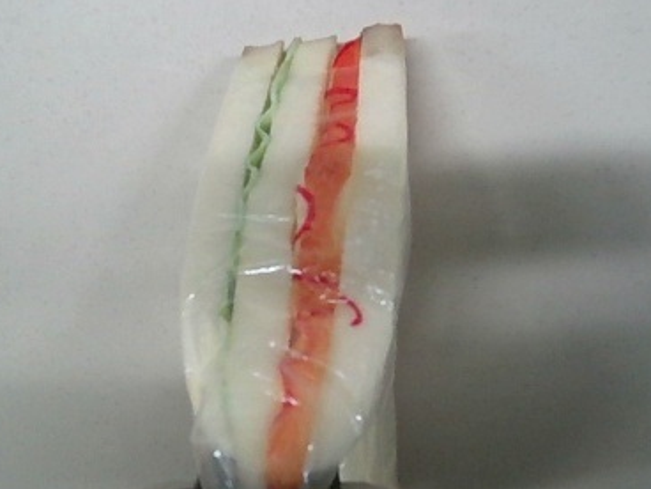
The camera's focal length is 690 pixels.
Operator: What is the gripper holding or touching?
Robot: A sandwich in clear plastic wrap
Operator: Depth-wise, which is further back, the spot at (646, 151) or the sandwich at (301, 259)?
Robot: The spot at (646, 151).
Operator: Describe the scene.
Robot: A sandwich wrapped in clear plastic is seen close up, with three layers of white bread, a thin green layer and a thicker orange-red filling with red strands. Dark gripper tips show at the bottom edge of the photo. The background is a plain, pale grey surface with a soft shadow on the right.
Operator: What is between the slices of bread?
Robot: A green leafy layer and an orange-red filling
